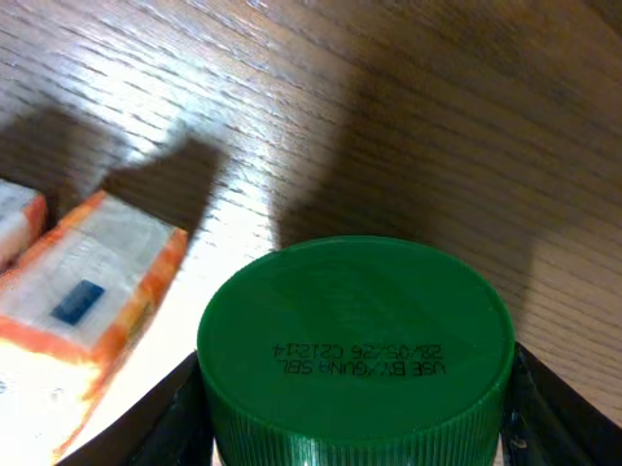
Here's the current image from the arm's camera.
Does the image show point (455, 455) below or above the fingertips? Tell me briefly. Point (455, 455) appears below the fingertips in the image.
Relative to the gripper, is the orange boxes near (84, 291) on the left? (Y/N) Y.
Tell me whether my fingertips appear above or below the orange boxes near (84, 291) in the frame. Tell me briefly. The fingertips appear below the orange boxes near (84, 291) in the frame.
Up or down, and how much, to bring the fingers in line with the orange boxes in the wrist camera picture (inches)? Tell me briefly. 1.0 inches up relative to the gripper axis.
